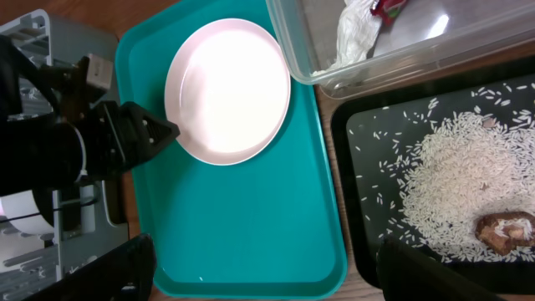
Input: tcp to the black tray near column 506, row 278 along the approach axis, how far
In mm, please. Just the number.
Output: 105
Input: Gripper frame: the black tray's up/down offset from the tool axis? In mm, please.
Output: 139 down
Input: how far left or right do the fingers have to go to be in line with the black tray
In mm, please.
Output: 220 to the right
